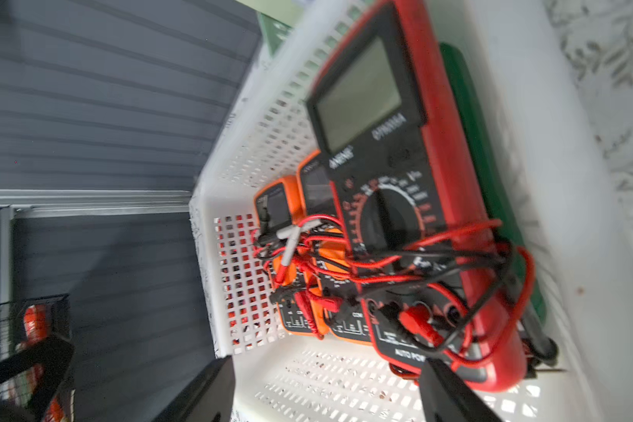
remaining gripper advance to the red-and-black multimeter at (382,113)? 81mm
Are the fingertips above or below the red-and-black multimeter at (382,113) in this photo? below
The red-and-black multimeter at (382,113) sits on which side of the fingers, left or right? right
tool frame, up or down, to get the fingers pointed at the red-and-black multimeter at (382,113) up
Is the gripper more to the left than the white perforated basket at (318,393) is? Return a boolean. false
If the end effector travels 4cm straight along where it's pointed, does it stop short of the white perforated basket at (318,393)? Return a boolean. true
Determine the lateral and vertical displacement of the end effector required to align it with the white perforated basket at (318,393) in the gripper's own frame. left: 10mm; down: 141mm
